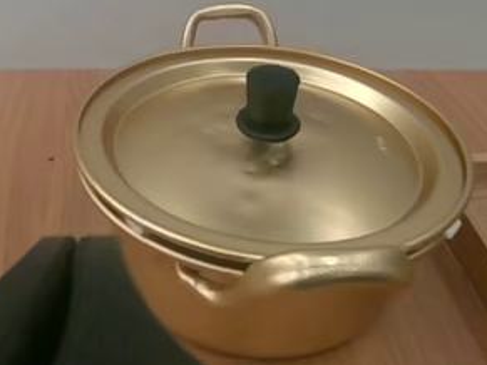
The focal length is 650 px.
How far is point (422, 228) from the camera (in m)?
0.235
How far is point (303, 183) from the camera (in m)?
0.260
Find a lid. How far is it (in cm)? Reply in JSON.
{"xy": [248, 153], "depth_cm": 27.3}
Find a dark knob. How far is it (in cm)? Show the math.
Pixel: (266, 119)
Opposite edges: (268, 66), (268, 141)
Size in pixels = 141 - 66 = 75 px
Actual size ≈ 3.2 cm
Depth = focal length · actual size / size in pixels = 650 · 3.2 / 75 = 27.7 cm
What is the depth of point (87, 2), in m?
0.469
